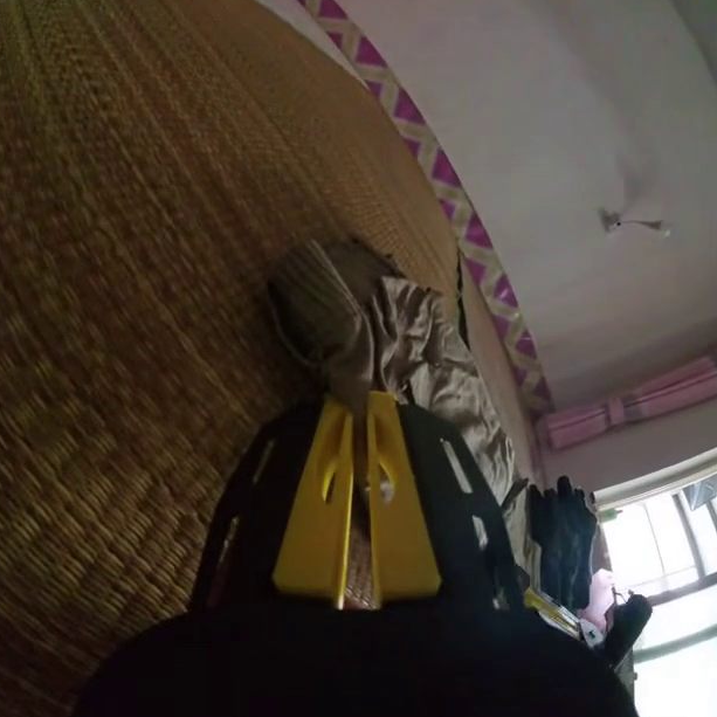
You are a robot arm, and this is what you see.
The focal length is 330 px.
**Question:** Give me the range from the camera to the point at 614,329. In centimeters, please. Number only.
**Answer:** 185

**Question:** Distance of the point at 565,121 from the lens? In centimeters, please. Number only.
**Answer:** 133

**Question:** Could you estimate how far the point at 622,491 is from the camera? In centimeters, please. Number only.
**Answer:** 152

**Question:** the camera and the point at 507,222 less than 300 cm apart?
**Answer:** yes

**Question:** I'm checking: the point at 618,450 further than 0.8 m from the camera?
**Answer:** yes

